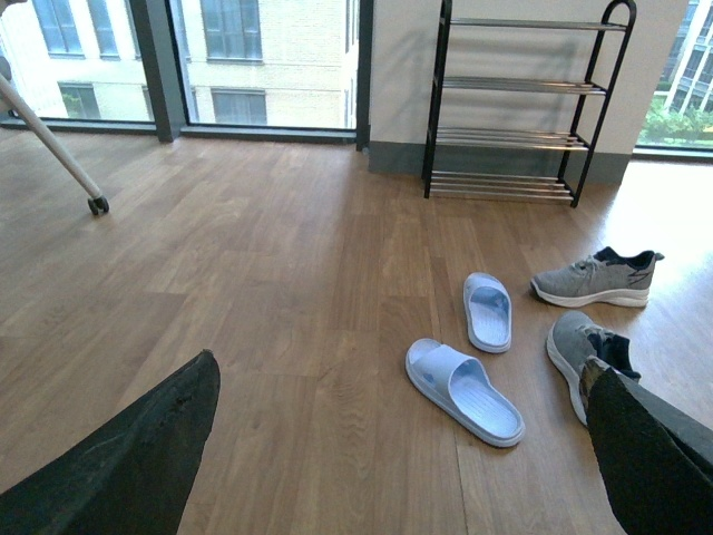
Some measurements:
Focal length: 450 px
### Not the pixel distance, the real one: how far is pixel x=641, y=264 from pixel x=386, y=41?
988 millimetres

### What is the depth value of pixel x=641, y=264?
959 millimetres

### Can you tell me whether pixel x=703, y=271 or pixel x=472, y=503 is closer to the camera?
pixel x=472, y=503

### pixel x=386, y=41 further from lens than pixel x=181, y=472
yep

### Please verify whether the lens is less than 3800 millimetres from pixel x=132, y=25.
yep

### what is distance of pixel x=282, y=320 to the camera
901 millimetres

